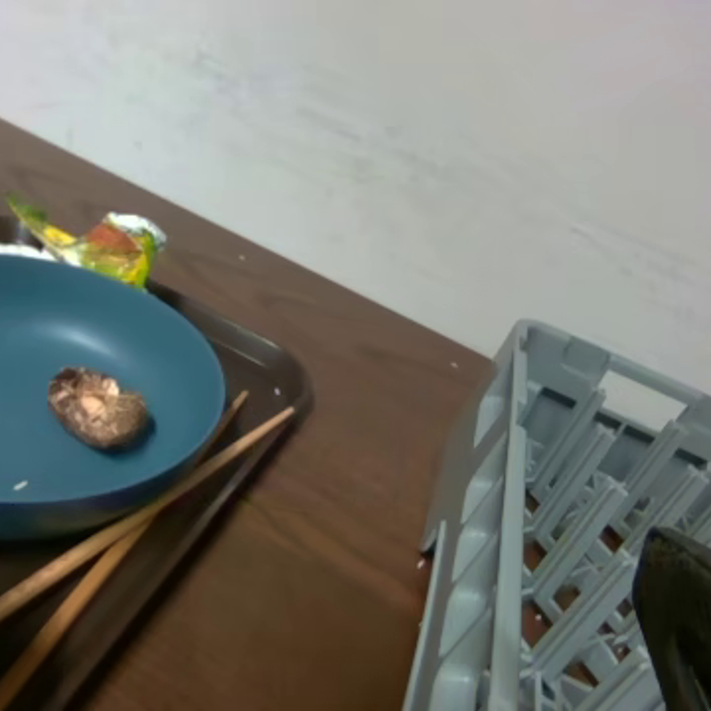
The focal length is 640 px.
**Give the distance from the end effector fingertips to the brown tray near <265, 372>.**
Around 37.2 cm to the brown tray near <265, 372>.

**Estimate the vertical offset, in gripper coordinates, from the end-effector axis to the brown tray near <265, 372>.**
Go 13.5 cm down.

